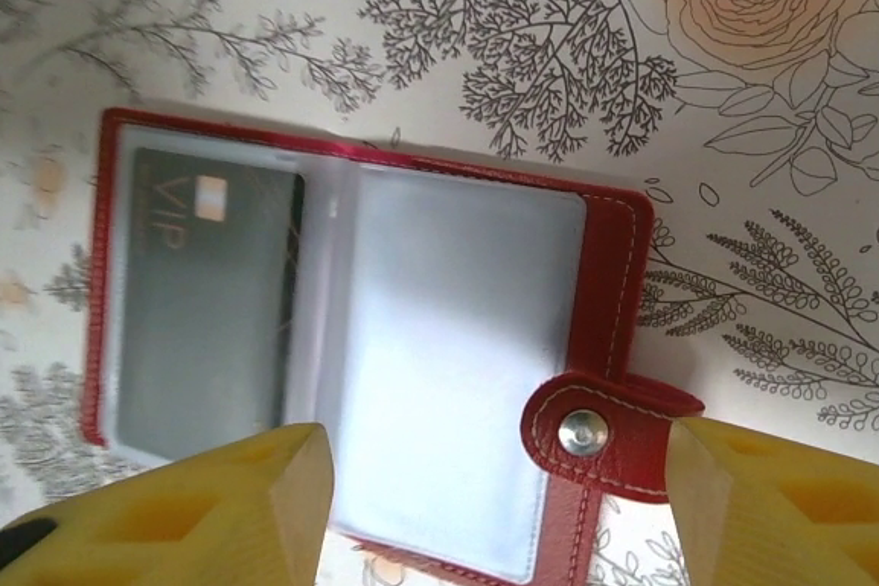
> If a hook dragged the red card holder at pixel (x=597, y=401) horizontally until it reached the nearer side edge of the picture, would it move right or left?
Right
> Sideways bump of the thin credit card at pixel (x=215, y=226) with the gripper: leading edge is right or left, camera view?
Left
> If the image gets a direction arrow showing which way the gripper must move to reach the thin credit card at pixel (x=215, y=226), does it point left or right?
Left
